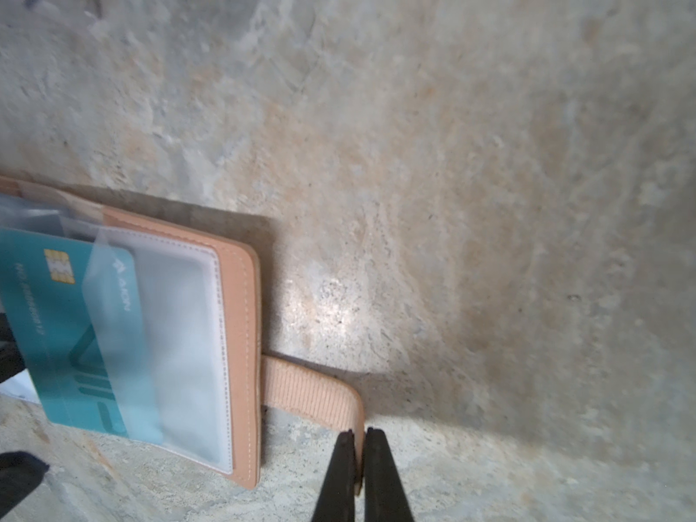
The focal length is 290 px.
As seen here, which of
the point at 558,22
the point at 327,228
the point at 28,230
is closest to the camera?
the point at 558,22

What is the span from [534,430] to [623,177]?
0.072m

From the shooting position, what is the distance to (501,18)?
65 millimetres

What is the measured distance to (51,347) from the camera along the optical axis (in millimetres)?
130

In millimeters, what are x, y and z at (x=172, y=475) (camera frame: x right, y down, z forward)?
(-92, 106, 152)

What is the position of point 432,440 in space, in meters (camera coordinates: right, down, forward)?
(0.030, 0.060, 0.100)

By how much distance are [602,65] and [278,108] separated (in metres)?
0.076

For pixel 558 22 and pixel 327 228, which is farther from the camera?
pixel 327 228

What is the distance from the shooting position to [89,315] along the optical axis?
0.121 m

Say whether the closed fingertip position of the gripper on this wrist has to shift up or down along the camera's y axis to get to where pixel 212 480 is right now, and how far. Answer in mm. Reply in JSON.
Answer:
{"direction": "down", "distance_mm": 47}

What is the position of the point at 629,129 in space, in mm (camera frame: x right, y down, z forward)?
(62, -27, 63)

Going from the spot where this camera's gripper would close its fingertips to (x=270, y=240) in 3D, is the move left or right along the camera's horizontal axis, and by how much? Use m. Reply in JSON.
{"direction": "left", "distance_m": 0.028}

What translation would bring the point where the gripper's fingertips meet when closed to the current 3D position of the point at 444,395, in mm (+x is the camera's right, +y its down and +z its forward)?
(29, -14, 3)

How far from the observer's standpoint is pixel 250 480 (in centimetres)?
13.1

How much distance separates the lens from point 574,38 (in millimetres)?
62

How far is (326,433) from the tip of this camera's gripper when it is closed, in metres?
0.026

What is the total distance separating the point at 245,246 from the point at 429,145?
0.062m

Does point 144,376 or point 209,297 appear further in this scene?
point 144,376

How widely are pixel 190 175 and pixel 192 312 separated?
0.146 ft

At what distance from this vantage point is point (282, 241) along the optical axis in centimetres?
9.5

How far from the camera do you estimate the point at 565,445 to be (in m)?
0.086

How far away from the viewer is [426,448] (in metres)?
0.101

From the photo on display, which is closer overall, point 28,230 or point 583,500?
point 583,500

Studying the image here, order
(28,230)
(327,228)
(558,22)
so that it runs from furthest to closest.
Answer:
(28,230)
(327,228)
(558,22)

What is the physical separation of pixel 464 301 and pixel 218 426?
4.42 inches

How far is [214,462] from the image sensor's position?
5.23 inches

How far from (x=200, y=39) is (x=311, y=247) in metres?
0.059
